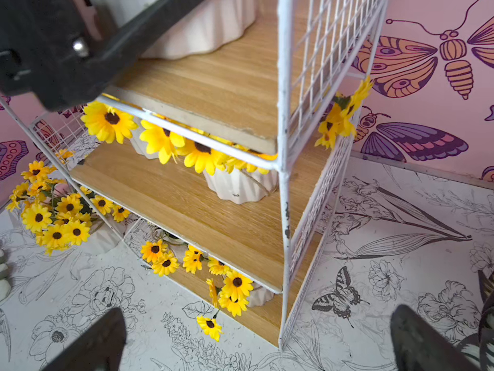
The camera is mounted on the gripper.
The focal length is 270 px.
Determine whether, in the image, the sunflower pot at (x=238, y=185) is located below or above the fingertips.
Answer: Above
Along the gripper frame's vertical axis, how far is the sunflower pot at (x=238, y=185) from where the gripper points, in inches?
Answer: 1.5 inches down
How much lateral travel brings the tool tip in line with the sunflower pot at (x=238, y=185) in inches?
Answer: 0.8 inches left
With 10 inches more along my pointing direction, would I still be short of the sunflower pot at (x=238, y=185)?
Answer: No
